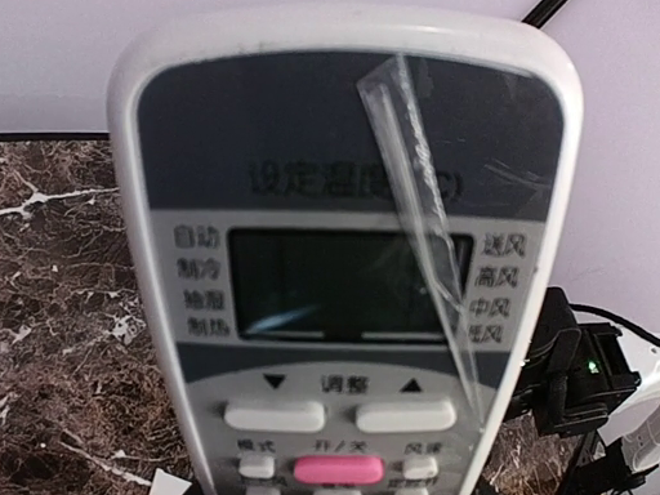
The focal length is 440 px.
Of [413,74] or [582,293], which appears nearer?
[413,74]

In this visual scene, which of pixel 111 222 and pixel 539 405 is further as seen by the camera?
pixel 111 222

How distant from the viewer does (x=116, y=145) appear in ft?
0.157

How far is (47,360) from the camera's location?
0.961ft

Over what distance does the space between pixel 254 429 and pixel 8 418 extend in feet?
0.994

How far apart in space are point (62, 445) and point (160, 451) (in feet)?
0.259

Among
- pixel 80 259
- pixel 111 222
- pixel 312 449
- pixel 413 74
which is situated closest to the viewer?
pixel 413 74

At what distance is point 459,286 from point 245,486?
0.173 feet

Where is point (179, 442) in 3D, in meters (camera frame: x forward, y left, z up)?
(0.321, 0.122, -0.158)

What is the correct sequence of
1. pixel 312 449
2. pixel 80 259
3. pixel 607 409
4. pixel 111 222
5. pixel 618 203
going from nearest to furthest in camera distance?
pixel 312 449
pixel 607 409
pixel 80 259
pixel 111 222
pixel 618 203

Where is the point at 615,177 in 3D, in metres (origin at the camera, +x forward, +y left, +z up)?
(0.735, -0.557, 0.141)

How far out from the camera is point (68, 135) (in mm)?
442

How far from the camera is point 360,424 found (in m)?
0.061

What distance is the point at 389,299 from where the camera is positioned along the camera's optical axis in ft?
0.176

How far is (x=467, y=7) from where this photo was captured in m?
0.675

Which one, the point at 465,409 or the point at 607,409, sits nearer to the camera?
the point at 465,409

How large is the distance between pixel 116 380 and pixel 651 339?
457 millimetres

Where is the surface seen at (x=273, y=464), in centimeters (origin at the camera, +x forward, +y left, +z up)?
(6.7, 0.9, -3.6)

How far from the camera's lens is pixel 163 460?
11.91 inches

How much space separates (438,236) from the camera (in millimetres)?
50

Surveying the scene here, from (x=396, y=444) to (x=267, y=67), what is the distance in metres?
0.057

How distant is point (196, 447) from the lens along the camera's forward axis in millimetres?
67

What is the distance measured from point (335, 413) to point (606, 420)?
31.9 centimetres
